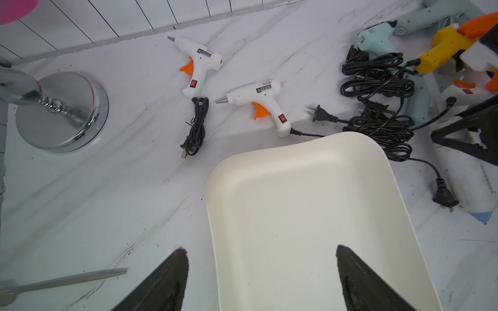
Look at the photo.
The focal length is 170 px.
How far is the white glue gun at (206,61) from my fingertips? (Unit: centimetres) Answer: 35.0 cm.
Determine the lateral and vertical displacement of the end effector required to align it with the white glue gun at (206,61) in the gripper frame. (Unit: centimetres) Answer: 9.8 cm to the left, 8.9 cm up.
